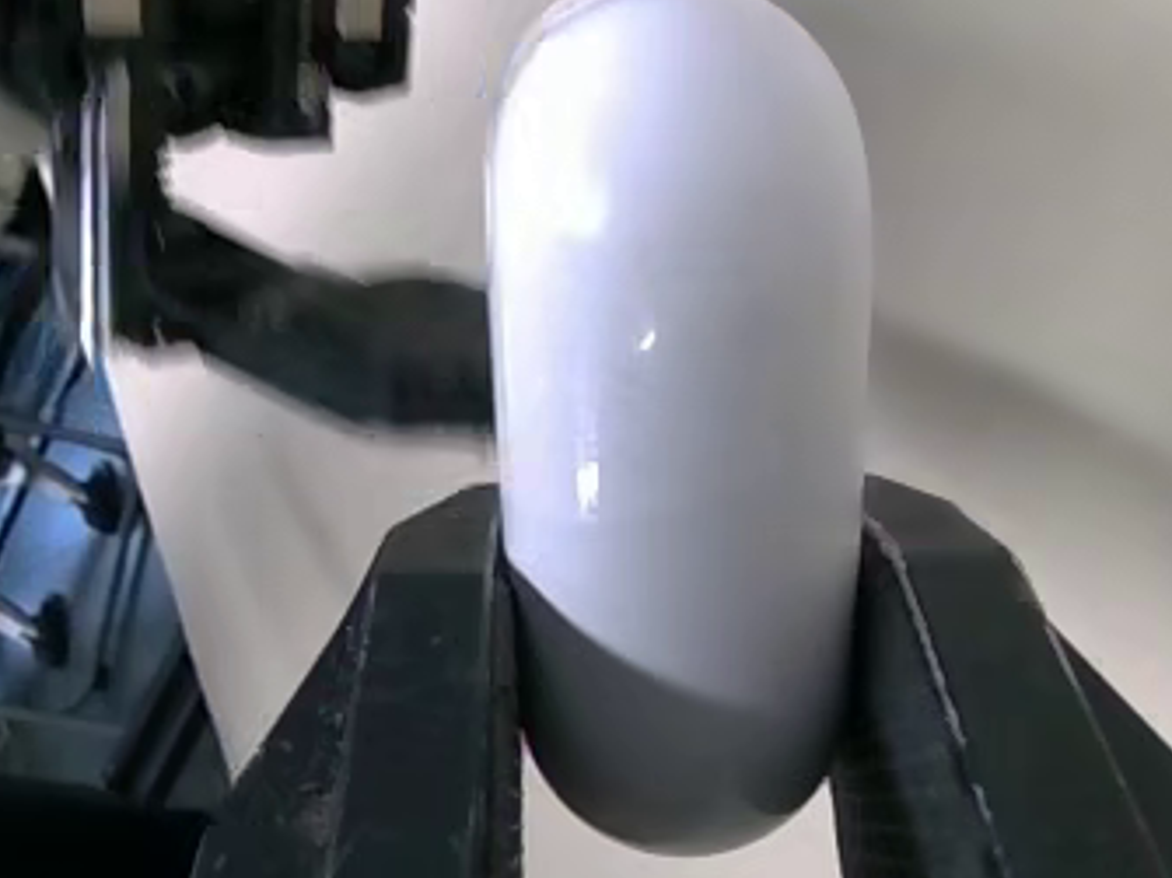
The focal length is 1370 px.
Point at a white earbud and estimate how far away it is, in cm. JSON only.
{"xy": [676, 176], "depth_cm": 7.2}
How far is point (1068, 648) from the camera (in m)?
0.071
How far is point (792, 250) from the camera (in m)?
0.073
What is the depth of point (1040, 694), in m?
0.068
